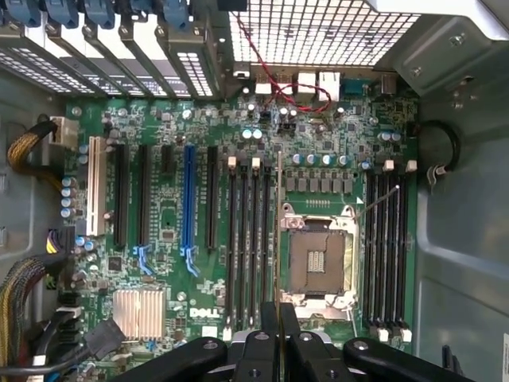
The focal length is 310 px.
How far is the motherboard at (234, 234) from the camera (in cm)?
28.3
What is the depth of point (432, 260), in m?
0.266
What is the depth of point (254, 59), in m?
0.246
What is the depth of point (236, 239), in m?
0.287
